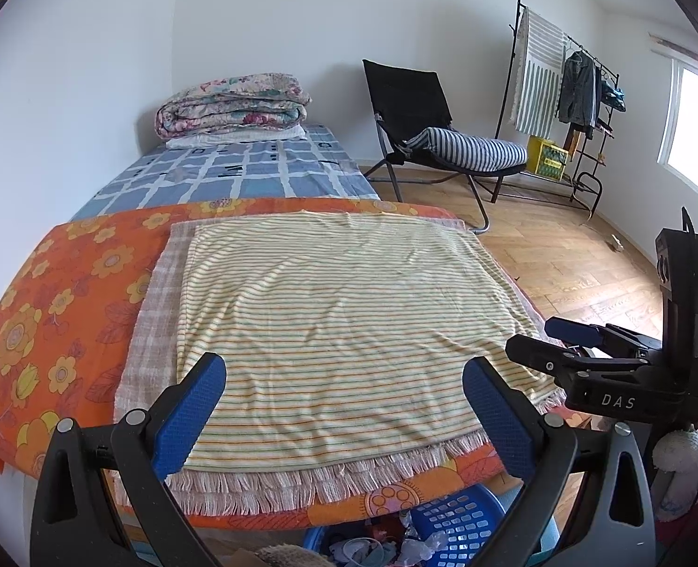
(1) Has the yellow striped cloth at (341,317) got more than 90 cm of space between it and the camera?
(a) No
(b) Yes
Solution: a
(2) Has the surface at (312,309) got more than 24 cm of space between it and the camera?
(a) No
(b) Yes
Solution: b
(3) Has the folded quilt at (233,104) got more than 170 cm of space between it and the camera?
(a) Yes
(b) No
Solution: b
